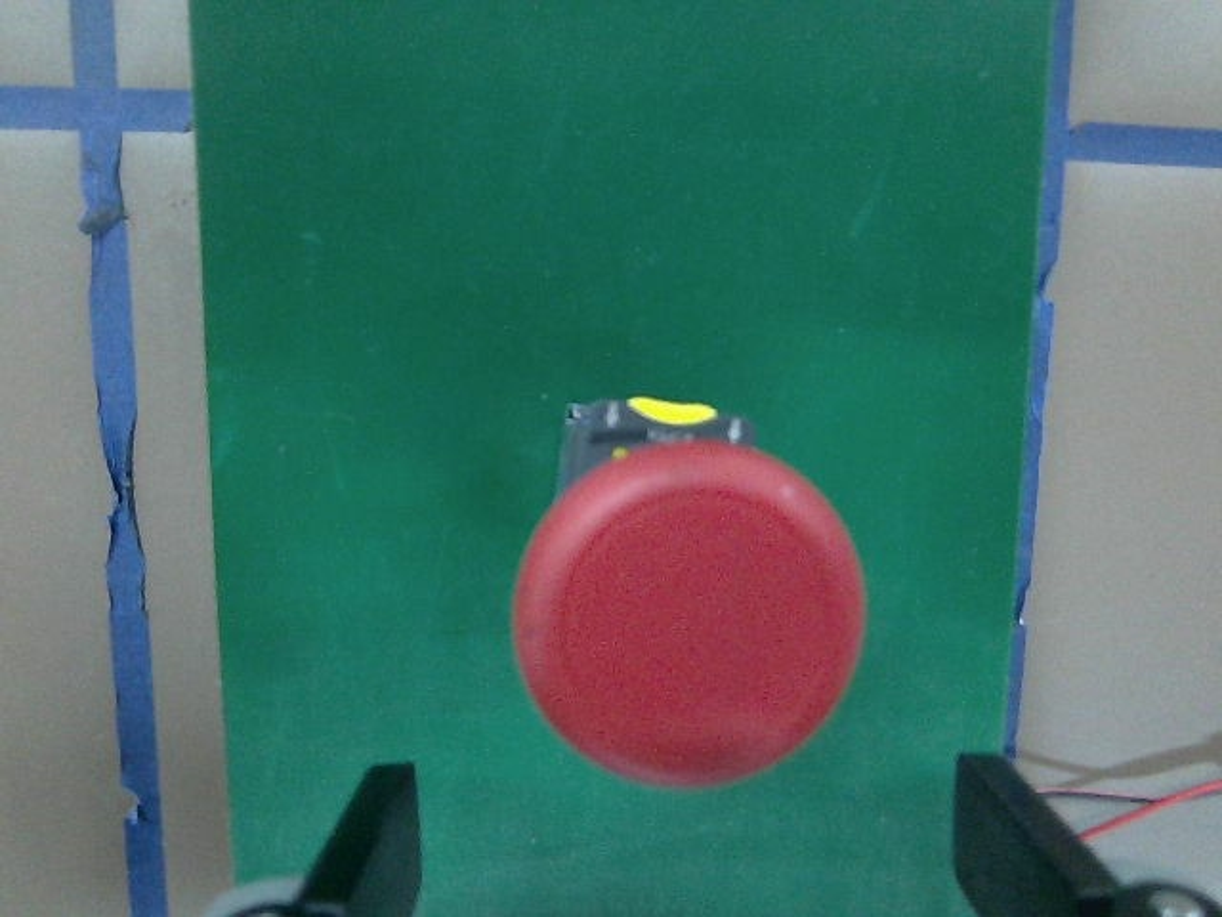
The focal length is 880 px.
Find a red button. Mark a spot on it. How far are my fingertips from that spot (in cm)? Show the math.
Where the fingertips would meet: pixel (681, 784), depth ≈ 16.0 cm
Red button: pixel (690, 602), depth ≈ 14.1 cm
Forward = object depth - fingertip depth = 14.1 - 16.0 = -1.9 cm
Right of the fingertips ≈ 0.0 cm
Down from the fingertips ≈ -3.6 cm
Distance = √(forward² + right² + down²) = √((-1.9)² + 0.0² + (-3.6)²) = 4.1 cm
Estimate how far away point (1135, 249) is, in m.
0.237
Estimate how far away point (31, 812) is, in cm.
23.5
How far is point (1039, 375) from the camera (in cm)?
24.0
